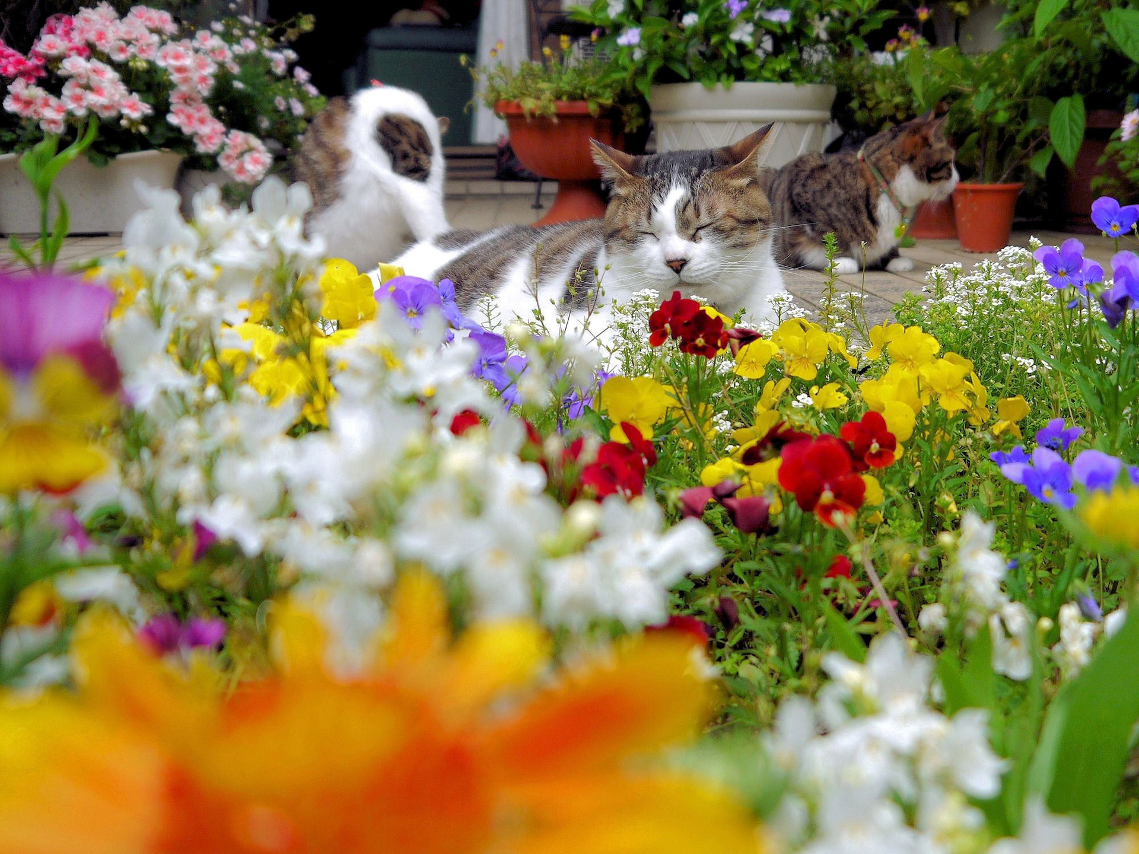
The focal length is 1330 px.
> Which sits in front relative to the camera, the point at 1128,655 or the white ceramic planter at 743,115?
The point at 1128,655.
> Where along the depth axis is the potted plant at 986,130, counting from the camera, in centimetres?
262.4 centimetres.
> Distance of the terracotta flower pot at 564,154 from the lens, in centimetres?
279.2 centimetres.
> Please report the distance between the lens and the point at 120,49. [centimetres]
260.7 centimetres.
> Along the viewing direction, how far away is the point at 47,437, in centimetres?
84.9 centimetres.
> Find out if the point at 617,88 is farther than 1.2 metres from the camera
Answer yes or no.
Yes.
